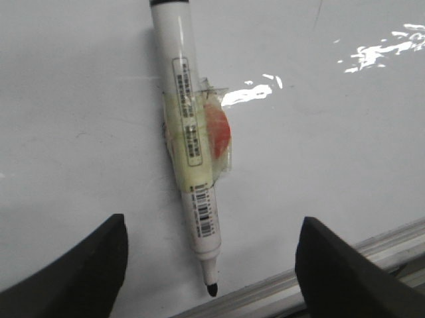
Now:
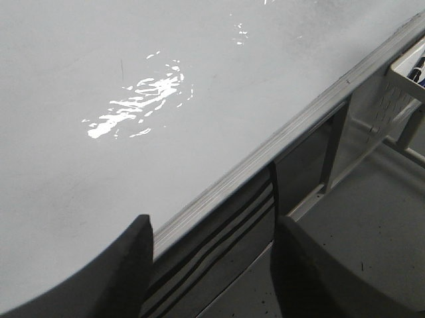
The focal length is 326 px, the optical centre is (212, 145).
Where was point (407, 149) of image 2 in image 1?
out of view
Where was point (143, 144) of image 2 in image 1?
[306, 138]
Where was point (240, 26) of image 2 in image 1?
out of view
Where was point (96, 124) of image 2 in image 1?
[254, 86]
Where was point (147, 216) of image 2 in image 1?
on the gripper
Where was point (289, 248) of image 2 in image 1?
on the gripper
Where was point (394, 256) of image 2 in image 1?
out of view
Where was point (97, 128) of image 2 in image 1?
[254, 91]
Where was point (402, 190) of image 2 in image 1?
out of view
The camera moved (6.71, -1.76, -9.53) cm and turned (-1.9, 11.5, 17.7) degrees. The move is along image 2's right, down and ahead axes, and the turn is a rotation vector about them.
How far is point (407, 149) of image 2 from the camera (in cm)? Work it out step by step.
Same point in image 1: out of view, so can't triangulate
Depth ≈ 113.0 cm
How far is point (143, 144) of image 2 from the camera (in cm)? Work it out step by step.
Same point in image 1: (306, 138)
Lens distortion: small
Corrected for the turn = (306, 138) rotated by (1.9, -11.5, -17.7) degrees = (231, 110)
Parallax in x = 231 - 143 = 88 px
Pixels from centre = 231 - 212 = 19 px
Depth = (focal length × move right - pixels from centre × move ahead) / parallax = (326 × 6.71 - 19 × (-9.53)) / 88 = (2187.46 - (-181.07)) / 88 = 2368.53 / 88 = 26.9 cm
